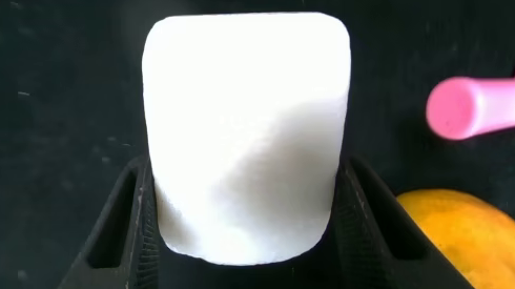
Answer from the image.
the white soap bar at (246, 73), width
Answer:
5.4 centimetres
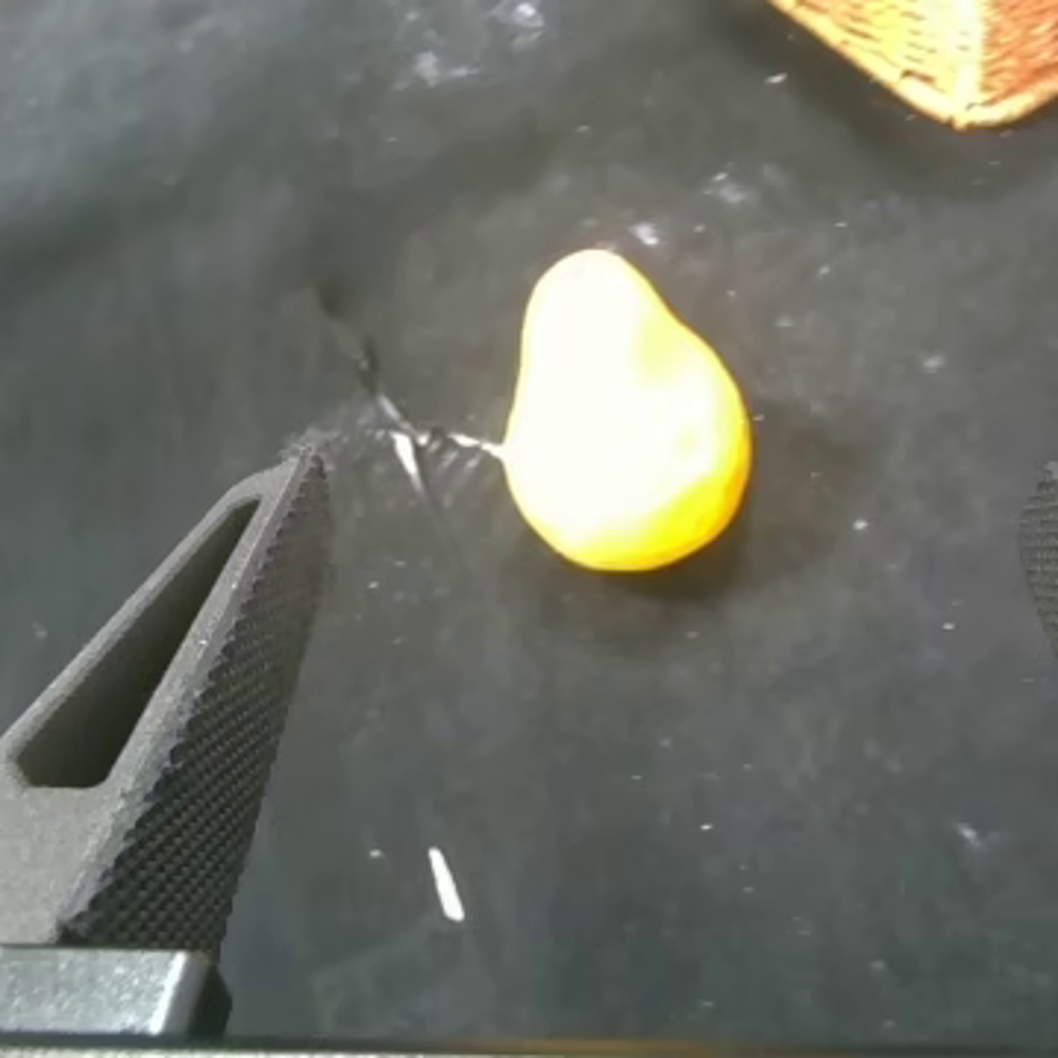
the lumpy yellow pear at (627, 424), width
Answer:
6.4 centimetres
